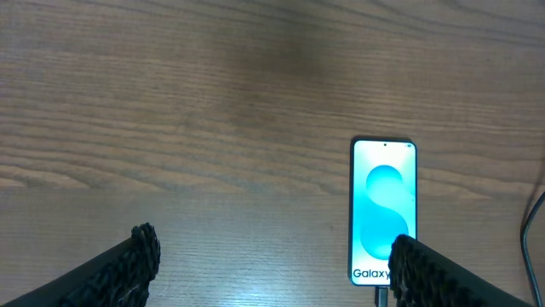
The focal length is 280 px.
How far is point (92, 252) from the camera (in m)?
0.275
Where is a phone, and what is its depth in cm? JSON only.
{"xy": [383, 156], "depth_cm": 30.6}
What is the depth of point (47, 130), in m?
0.281
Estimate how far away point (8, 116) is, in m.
0.278
